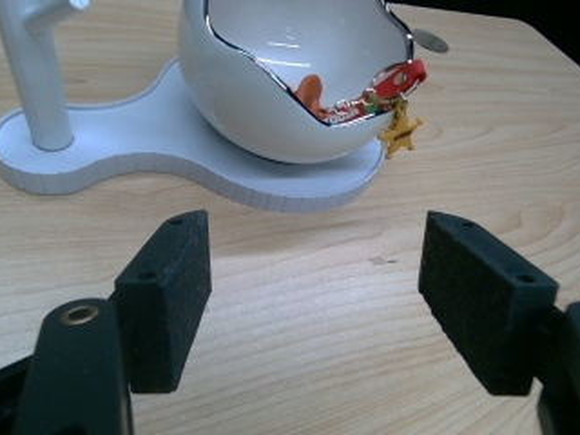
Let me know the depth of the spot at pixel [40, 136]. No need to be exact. approximately 20 cm
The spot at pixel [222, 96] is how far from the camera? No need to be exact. approximately 19 cm
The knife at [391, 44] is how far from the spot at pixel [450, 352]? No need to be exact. knife not found
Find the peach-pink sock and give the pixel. peach-pink sock not visible
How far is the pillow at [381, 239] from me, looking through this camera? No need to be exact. not in view
